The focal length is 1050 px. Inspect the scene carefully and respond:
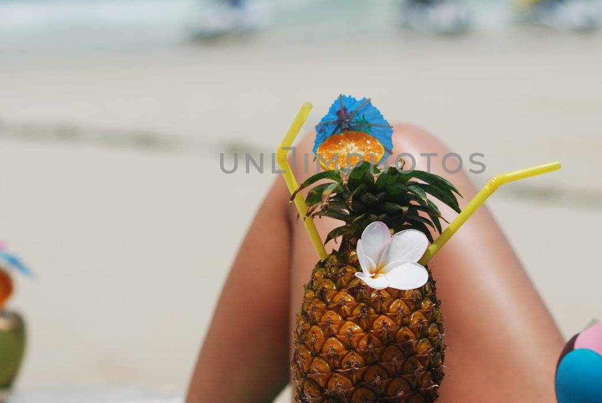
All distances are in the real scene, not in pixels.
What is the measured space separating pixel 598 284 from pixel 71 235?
324cm

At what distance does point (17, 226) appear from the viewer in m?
6.79

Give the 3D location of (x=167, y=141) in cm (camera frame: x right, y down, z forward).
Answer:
(-116, -52, 912)

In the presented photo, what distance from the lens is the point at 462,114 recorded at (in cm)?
979

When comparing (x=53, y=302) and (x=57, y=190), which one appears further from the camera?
(x=57, y=190)

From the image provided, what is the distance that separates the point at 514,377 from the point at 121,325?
3555 mm

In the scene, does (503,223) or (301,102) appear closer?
(503,223)

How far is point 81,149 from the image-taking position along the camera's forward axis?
8.84 m

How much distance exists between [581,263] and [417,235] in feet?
15.6

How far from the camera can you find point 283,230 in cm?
177

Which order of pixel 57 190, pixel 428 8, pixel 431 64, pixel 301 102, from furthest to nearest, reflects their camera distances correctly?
pixel 428 8 > pixel 431 64 > pixel 301 102 > pixel 57 190

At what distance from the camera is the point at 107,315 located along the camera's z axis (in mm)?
5285

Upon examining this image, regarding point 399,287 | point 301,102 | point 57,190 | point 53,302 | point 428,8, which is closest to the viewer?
point 399,287

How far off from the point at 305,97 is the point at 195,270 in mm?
5226

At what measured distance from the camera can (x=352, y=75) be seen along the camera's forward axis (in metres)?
12.5

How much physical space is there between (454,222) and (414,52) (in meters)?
13.1

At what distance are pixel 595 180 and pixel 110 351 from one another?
4083 mm

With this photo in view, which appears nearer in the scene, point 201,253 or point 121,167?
point 201,253

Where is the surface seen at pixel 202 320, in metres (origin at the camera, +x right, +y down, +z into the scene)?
(-0.48, 0.58, 5.13)

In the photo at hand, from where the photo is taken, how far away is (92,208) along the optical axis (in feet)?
23.5

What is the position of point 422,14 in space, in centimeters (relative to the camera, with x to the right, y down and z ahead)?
(191, -293, 1623)

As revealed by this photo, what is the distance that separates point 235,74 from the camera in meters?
13.1

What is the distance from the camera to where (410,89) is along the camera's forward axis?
36.6 feet
